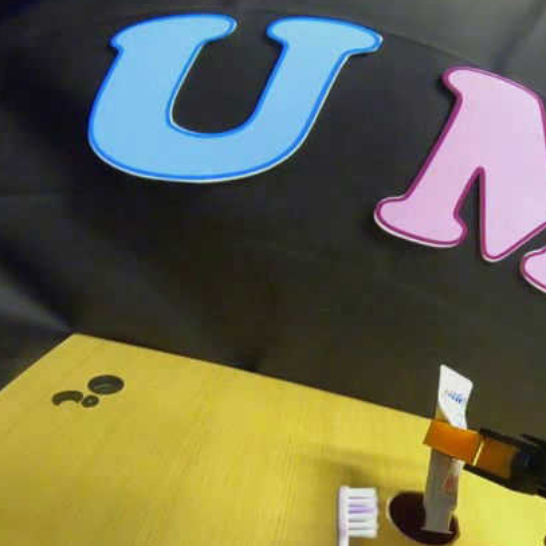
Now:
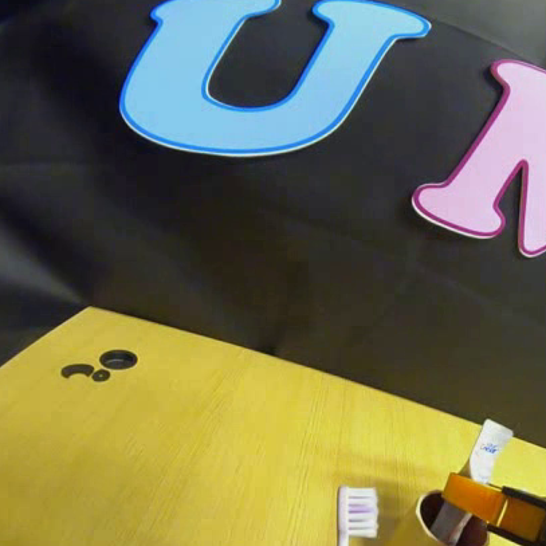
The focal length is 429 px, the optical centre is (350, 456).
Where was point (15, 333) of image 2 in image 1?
[4, 363]
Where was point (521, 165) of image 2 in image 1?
[478, 172]
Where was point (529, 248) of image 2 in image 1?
[491, 254]
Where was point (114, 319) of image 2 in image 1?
[99, 345]
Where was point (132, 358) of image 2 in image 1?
[119, 383]
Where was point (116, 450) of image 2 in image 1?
[107, 471]
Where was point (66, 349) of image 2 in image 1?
[55, 377]
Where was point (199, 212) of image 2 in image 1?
[172, 238]
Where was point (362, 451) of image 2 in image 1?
[345, 459]
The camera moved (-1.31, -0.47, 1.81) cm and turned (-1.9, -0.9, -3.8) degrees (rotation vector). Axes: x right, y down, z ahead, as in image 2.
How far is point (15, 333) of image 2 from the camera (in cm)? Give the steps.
Same point in image 1: (4, 363)
Lens distortion: too large to triangulate
Depth by eye ≈ 47.9 cm
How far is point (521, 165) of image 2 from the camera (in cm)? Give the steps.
Same point in image 1: (478, 172)
Lens distortion: too large to triangulate
Depth by eye ≈ 35.4 cm
